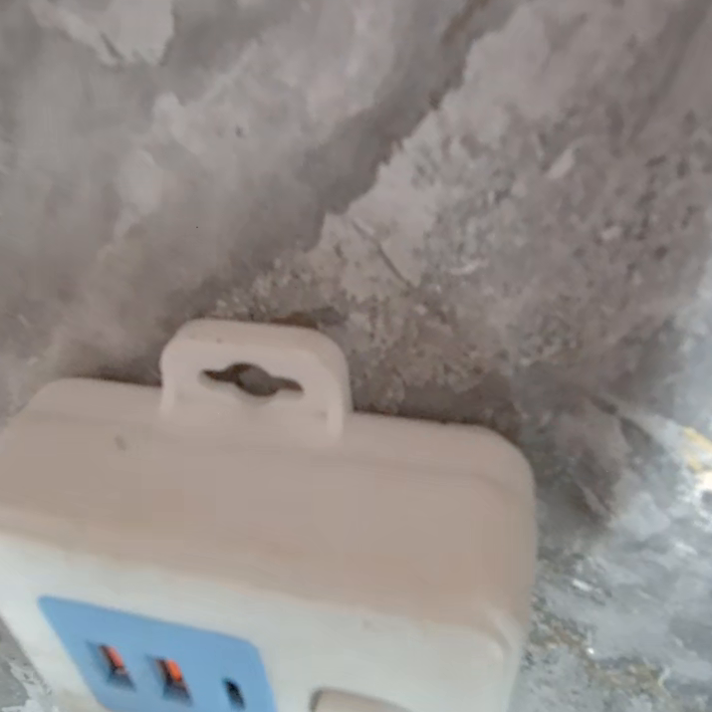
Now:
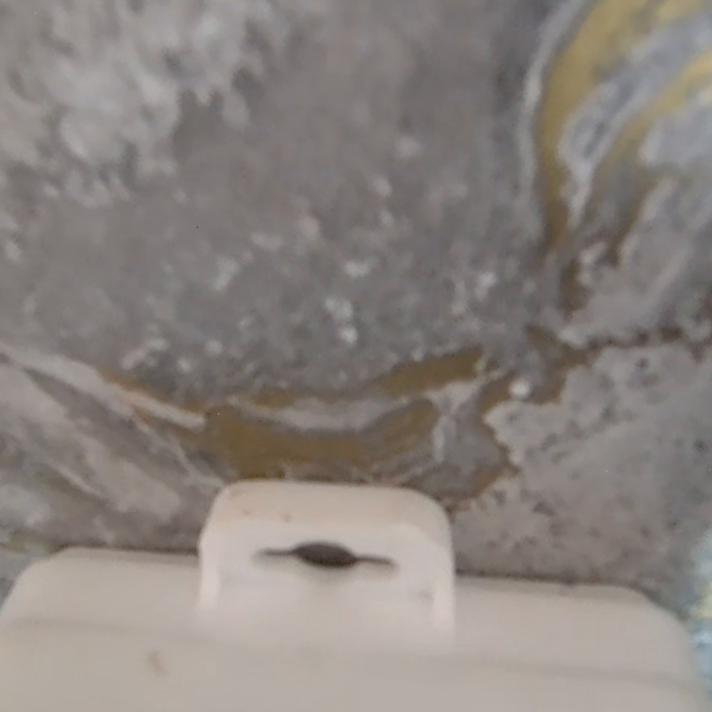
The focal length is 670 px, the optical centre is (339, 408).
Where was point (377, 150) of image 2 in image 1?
out of view
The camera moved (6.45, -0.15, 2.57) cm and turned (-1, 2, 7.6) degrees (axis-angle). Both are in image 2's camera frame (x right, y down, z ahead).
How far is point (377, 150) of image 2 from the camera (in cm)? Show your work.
Match in image 1: out of view, so can't triangulate
Depth by eye ≈ 4.6 cm
